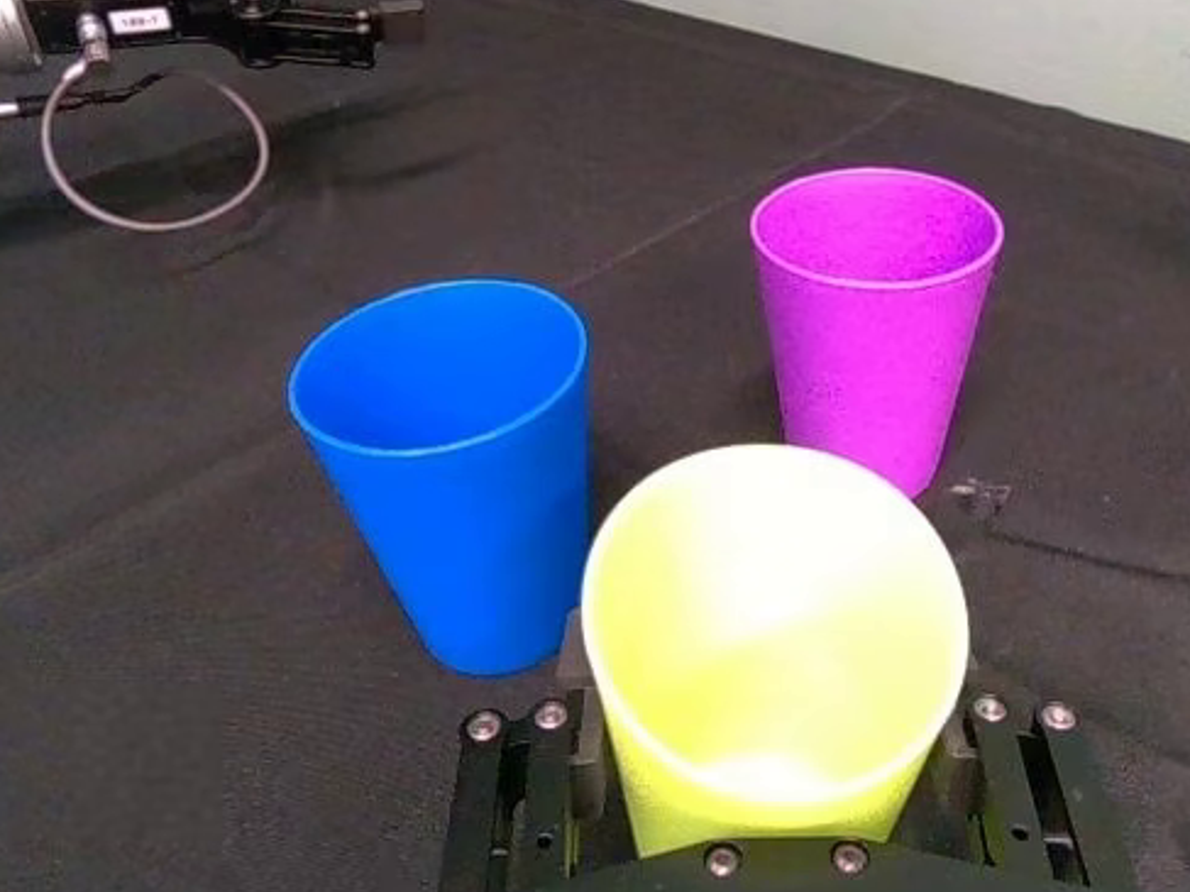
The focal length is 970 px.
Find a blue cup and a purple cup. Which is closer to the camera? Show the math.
Blue cup: at (438, 404), depth ~ 24.5 cm
Purple cup: at (878, 257), depth ~ 28.6 cm
Comparison: 24.5 < 28.6
Answer: blue cup
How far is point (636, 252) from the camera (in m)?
0.407
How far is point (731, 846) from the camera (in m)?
0.120
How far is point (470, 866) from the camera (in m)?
0.136
